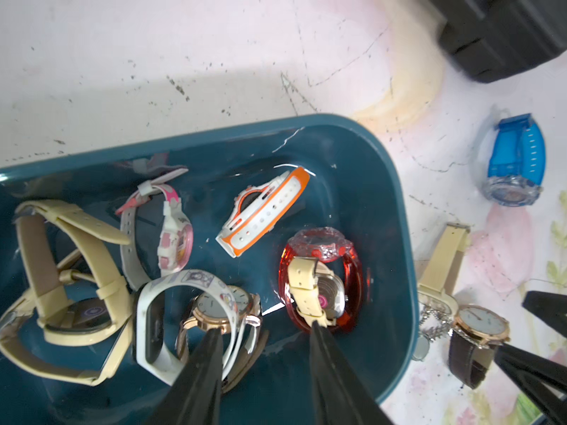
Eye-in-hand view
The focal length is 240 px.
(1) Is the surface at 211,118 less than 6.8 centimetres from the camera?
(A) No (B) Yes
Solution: (A) No
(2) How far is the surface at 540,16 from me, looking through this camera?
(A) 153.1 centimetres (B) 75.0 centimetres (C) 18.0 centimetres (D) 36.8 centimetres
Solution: (C) 18.0 centimetres
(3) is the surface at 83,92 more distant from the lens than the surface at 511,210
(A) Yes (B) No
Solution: (B) No
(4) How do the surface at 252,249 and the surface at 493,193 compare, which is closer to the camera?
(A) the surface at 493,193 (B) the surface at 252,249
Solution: (B) the surface at 252,249
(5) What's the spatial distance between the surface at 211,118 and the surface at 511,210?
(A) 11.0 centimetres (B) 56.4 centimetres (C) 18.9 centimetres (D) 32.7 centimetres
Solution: (D) 32.7 centimetres
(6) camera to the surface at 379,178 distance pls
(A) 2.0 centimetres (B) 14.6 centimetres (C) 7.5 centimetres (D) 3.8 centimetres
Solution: (B) 14.6 centimetres
